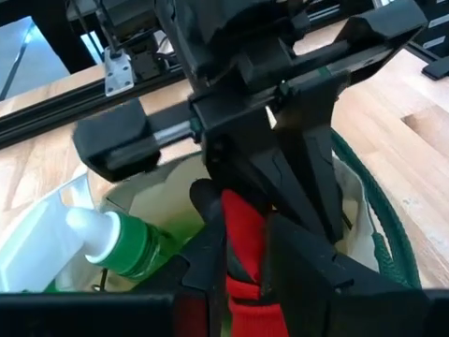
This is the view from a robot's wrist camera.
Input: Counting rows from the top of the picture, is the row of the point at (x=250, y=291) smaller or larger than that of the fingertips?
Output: larger
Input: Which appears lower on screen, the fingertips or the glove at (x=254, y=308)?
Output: the glove at (x=254, y=308)
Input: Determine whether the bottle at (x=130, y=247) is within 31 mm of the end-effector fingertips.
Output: no
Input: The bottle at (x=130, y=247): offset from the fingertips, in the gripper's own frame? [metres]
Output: left: 0.05 m, down: 0.03 m, forward: 0.03 m
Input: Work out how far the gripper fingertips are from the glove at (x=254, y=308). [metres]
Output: 0.05 m
